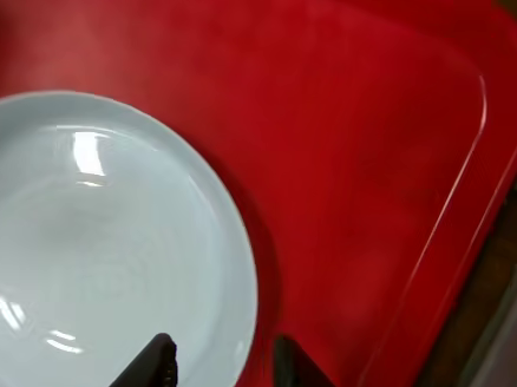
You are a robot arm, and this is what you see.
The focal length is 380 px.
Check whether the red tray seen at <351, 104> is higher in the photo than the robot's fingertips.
yes
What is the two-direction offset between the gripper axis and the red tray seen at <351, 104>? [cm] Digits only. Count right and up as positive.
6.0, 4.2
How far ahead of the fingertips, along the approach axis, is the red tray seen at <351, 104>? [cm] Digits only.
11.5
